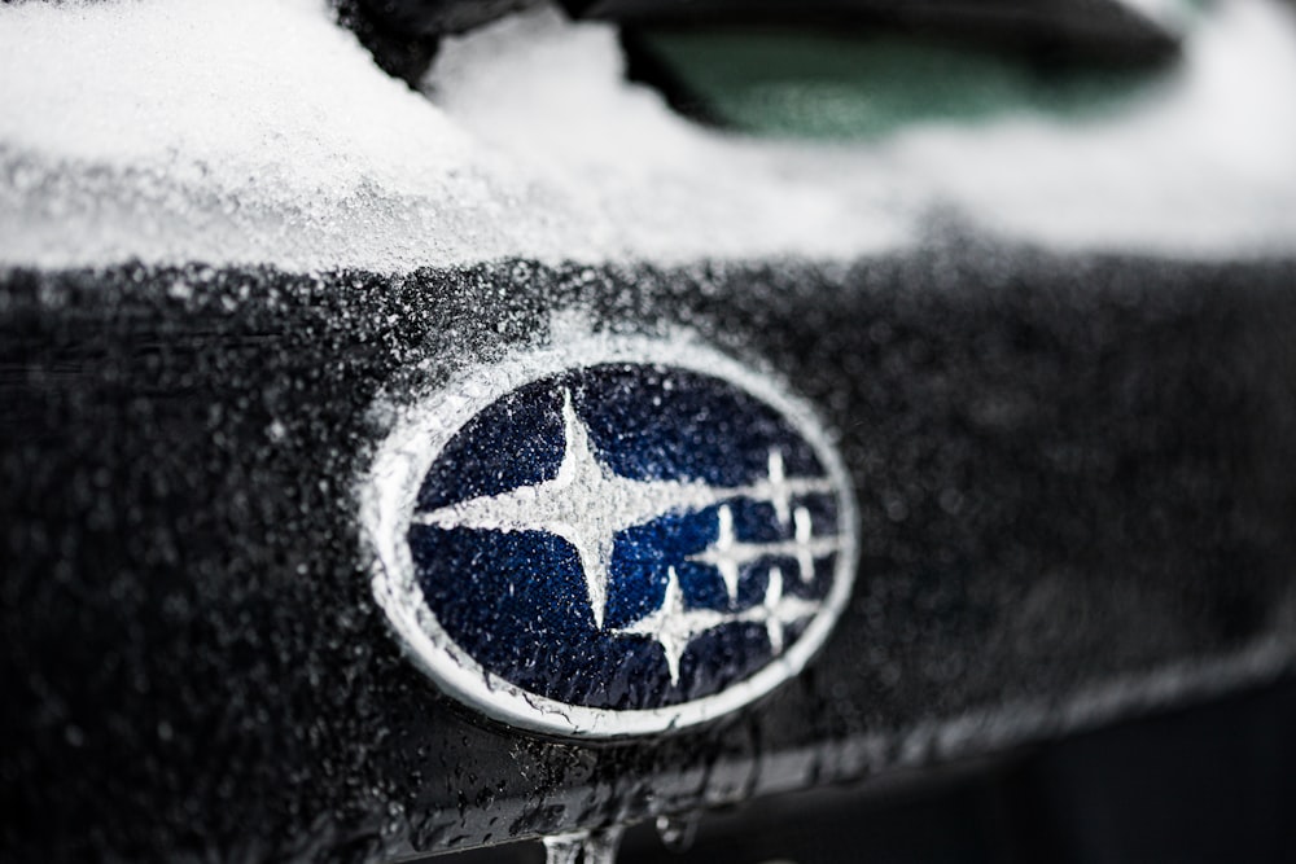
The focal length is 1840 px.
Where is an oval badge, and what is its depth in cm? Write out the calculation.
Location: (611, 536)
Edges: (370, 540), (852, 533)
Size in the image = sqrt((852 - 370)**2 + (540 - 533)**2) = 482 px
Physical size ~ 11.2 cm
Depth = focal length * physical size / size in the image = 1840 * 11.2 / 482 = 42.8 cm
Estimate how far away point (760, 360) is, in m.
0.464
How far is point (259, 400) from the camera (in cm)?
40.1
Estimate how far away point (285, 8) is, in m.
0.423
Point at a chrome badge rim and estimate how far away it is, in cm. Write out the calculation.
Location: (589, 538)
Edges: (363, 511), (853, 565)
Size in the image = sqrt((853 - 363)**2 + (565 - 511)**2) = 493 px
Physical size ~ 11.5 cm
Depth = focal length * physical size / size in the image = 1840 * 11.5 / 493 = 42.9 cm
